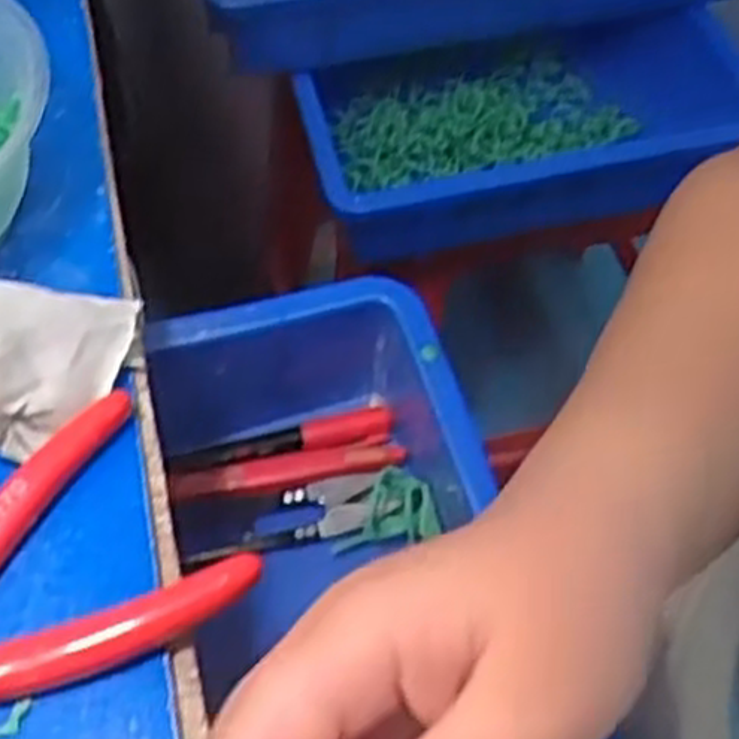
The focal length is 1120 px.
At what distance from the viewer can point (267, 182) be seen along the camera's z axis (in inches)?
41.49

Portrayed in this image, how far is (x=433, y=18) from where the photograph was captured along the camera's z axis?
0.701m

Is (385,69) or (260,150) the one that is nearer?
(385,69)

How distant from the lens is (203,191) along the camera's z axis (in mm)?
1051

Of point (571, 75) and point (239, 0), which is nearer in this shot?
point (239, 0)

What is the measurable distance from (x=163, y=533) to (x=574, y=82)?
57.4 cm

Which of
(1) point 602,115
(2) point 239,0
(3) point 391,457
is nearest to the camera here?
(3) point 391,457

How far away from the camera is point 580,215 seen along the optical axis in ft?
2.430

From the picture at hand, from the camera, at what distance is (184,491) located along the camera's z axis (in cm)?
47.1

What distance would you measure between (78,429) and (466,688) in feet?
0.492

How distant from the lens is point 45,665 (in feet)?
0.978

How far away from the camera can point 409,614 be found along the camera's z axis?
247mm

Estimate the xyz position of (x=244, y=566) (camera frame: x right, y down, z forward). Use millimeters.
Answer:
(-34, 53, 312)

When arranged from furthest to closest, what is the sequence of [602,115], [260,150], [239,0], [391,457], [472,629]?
[260,150] → [602,115] → [239,0] → [391,457] → [472,629]

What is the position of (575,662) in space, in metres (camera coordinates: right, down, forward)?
(0.043, 0.061, 0.249)

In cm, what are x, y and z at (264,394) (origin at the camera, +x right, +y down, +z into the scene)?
(-4.7, 1.1, 50.9)

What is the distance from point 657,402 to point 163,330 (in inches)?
8.04

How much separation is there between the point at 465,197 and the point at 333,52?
13.0 cm

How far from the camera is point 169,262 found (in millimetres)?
1126

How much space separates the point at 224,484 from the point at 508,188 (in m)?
0.299

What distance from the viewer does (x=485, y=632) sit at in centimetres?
24.6

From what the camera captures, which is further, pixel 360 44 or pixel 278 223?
pixel 278 223
